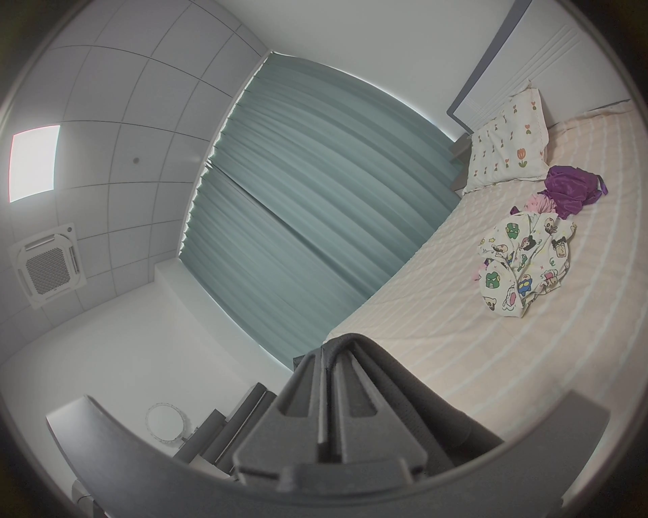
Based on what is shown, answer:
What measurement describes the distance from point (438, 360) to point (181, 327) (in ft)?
10.010

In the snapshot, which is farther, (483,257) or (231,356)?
(231,356)

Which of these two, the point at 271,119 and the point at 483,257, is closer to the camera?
the point at 483,257

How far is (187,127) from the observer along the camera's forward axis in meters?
1.304

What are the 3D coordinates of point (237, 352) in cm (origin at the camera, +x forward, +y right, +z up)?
(208.1, -117.4, -128.1)

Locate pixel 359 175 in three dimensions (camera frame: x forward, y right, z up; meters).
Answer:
(1.428, 0.321, 0.739)

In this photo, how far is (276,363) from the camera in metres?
2.304

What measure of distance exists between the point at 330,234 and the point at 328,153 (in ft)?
2.479

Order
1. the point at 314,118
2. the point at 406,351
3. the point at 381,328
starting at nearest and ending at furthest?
the point at 406,351 < the point at 381,328 < the point at 314,118

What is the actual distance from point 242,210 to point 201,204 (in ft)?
2.567

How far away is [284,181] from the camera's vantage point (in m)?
1.636

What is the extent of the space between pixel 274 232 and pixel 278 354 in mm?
1767

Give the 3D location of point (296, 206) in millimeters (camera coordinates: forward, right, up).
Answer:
(1669, -264, 523)

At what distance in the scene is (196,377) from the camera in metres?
1.721

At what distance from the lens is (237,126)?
1609mm

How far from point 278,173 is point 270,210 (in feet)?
1.289

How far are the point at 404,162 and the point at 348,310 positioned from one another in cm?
151.8

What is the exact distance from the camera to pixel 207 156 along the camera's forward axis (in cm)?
180.1

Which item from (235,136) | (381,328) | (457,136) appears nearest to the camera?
(381,328)

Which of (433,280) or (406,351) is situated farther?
(433,280)

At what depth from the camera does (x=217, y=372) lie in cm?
194.2

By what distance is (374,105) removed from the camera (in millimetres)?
1218

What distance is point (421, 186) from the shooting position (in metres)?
1.314
